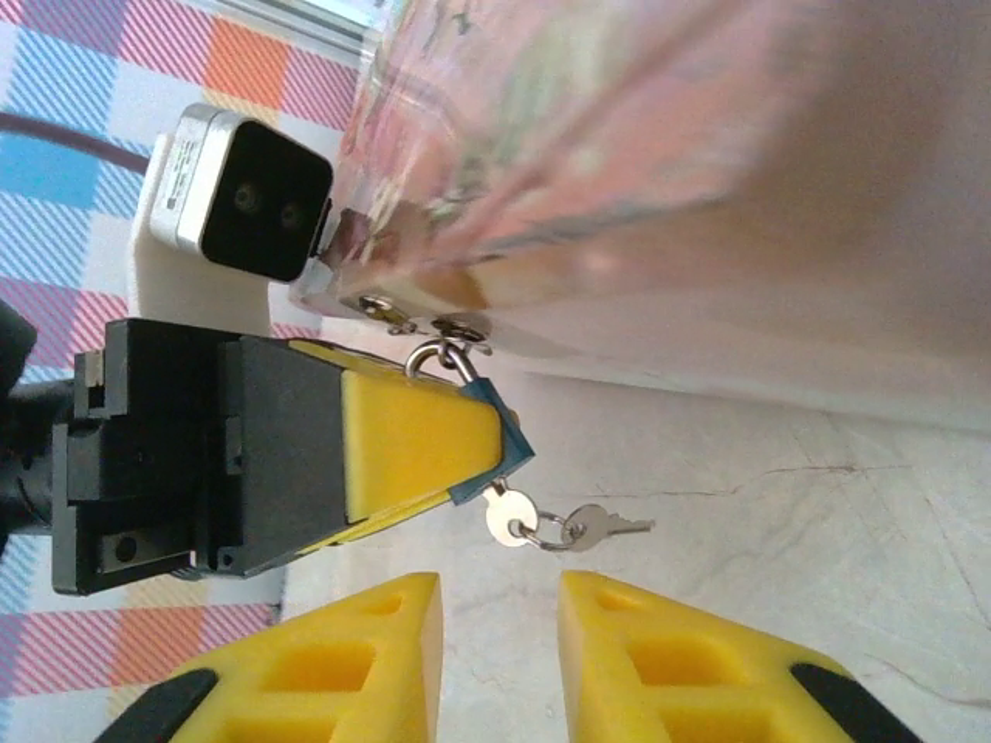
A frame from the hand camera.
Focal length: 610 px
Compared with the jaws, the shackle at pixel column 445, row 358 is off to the left.
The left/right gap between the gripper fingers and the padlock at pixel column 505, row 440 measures 0.1 inches to the right.
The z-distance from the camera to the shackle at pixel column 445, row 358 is 6.2 inches.
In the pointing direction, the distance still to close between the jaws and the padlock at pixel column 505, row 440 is 2.3 inches.
